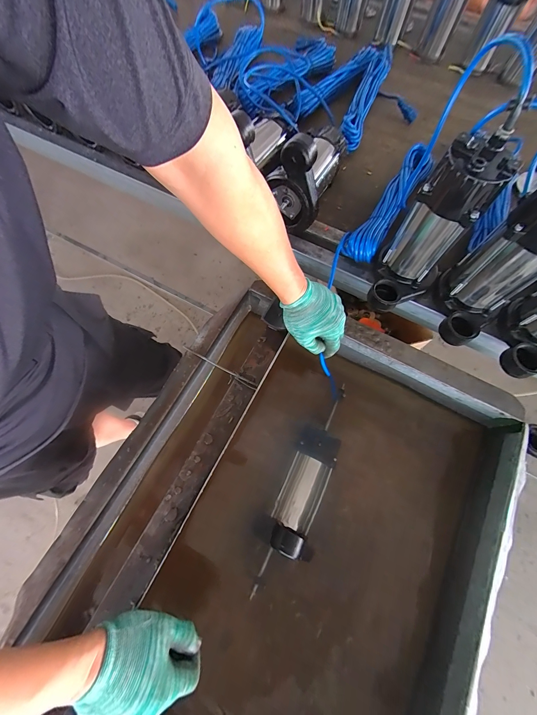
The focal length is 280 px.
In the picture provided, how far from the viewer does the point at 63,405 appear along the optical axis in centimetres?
41.8

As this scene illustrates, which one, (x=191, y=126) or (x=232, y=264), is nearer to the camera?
(x=191, y=126)

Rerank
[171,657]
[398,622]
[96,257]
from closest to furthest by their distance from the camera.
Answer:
[171,657] < [398,622] < [96,257]

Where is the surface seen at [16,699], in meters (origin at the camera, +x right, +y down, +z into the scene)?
(-0.212, 0.288, 0.235)

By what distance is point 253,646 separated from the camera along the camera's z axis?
47.6cm

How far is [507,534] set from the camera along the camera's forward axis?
0.43 metres

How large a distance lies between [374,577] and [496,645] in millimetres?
1073

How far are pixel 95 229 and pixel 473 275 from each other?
72.83 inches

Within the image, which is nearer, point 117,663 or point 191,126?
point 191,126

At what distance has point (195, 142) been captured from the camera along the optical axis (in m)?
0.24

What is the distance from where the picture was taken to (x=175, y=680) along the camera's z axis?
310 millimetres

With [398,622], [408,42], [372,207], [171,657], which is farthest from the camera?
[408,42]

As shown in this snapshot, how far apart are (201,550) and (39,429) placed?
1.219ft

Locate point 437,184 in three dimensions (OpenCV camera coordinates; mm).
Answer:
(233, -238, 383)

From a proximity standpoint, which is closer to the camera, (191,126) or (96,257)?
(191,126)

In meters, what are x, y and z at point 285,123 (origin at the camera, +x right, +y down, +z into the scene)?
(0.038, -0.517, 0.615)

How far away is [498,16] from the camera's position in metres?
0.75

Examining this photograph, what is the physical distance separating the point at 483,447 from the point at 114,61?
2.341 ft

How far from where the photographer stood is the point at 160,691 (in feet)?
0.96

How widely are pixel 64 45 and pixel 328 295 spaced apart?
1.283ft

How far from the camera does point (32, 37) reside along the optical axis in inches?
6.11

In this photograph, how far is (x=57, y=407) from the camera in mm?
411

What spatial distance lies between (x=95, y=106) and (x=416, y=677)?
2.576ft
